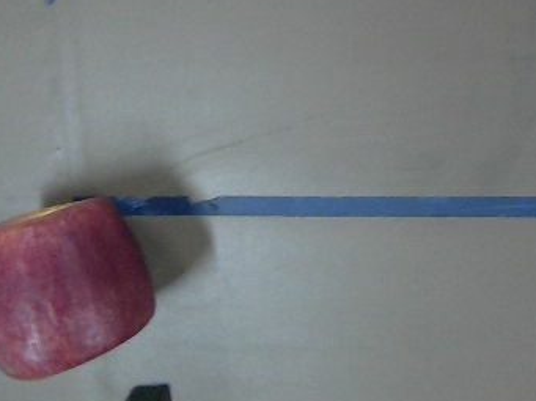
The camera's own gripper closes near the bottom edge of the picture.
Prompt: lateral delta fingertips to the red apple
Response: 12.8 centimetres to the left

Prompt: What depth does the camera see the red apple at?
Response: 30.4 centimetres

